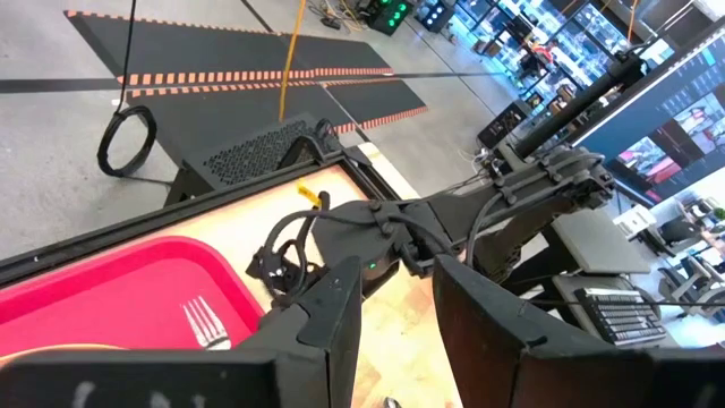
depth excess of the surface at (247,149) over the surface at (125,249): 659 millimetres
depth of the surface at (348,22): 4177 millimetres
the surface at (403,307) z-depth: 662 millimetres
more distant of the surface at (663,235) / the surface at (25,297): the surface at (663,235)
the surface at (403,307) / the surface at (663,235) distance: 4132 millimetres
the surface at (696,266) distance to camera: 3481 millimetres
